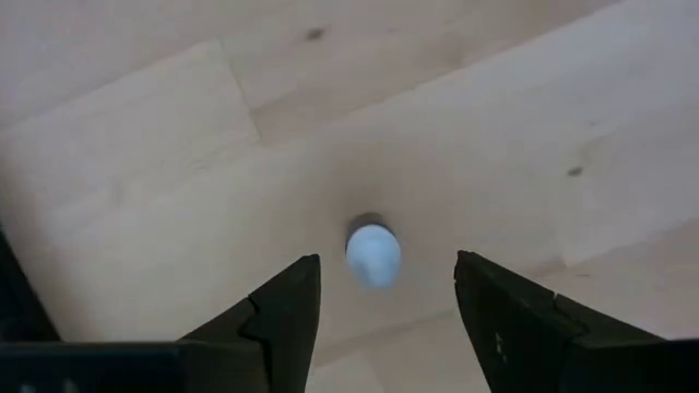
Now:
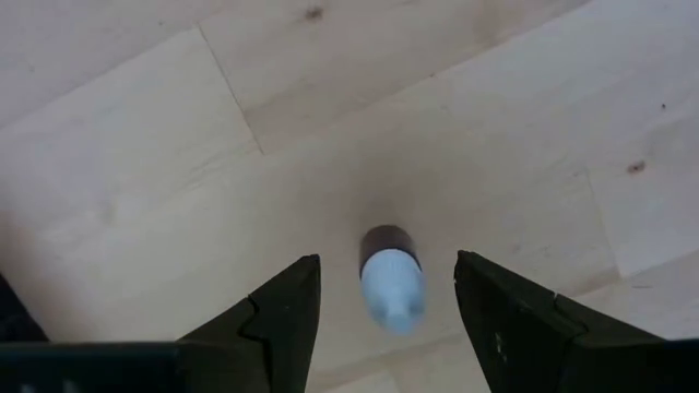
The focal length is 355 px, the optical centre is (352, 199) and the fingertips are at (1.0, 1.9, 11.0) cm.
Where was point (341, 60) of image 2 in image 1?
[336, 72]
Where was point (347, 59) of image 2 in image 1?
[341, 72]
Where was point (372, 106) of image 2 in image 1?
[360, 112]
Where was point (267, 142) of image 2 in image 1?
[266, 138]
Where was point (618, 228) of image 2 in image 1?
[562, 224]
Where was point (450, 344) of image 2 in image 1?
[427, 324]
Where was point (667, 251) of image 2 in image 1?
[602, 244]
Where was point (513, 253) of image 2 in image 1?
[481, 245]
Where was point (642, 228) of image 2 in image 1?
[582, 224]
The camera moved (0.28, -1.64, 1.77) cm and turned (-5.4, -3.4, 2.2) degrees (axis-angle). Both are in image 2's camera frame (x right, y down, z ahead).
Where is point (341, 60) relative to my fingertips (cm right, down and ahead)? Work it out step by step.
Match in image 1: (336, 72)
Lens distortion: small
Without the rotation = (336, 72) rotated by (5.4, 3.4, -2.2) degrees = (351, 33)
Parallax in y = 33 − 60 = -27 px
Pixels from centre = 33 − 199 = -166 px
Depth = (focal length × move down − pixels from centre × move ahead) / parallax = (355 × (-1.64) − (-166) × 1.77) / (-27) = (-582.2 − (-293.82)) / (-27) = -288.38 / (-27) = 10.7 cm
Right of the camera = (x − centre x) × depth / focal length = (341 − 352) × 10.7 / 355 = -0.3 cm
Down from the camera = (y − centre y) × depth / focal length = (60 − 199) × 10.7 / 355 = -4.2 cm
From the fingertips = (right, down, depth) − fingertips = (-0.3, -4.2, 10.7) − (1.0, 1.9, 11.0) = (-1.3, -6.1, -0.3) cm
Would the fingertips close on that exact spot? no
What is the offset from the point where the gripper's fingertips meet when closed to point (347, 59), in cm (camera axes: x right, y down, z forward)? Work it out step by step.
Match in image 1: (341, 72)
Lens distortion: small
Without the rotation = (341, 72) rotated by (5.4, 3.4, -2.2) degrees = (356, 33)
Parallax in y = 33 − 59 = -26 px
Pixels from centre = 33 − 199 = -166 px
Depth = (focal length × move down − pixels from centre × move ahead) / parallax = (355 × (-1.64) − (-166) × 1.77) / (-26) = (-582.2 − (-293.82)) / (-26) = -288.38 / (-26) = 11.1 cm
Right of the camera = (x − centre x) × depth / focal length = (347 − 352) × 11.1 / 355 = -0.2 cm
Down from the camera = (y − centre y) × depth / focal length = (59 − 199) × 11.1 / 355 = -4.4 cm
From the fingertips = (right, down, depth) − fingertips = (-0.2, -4.4, 11.1) − (1.0, 1.9, 11.0) = (-1.2, -6.3, 0.1) cm
Would the fingertips close on that exact spot? no
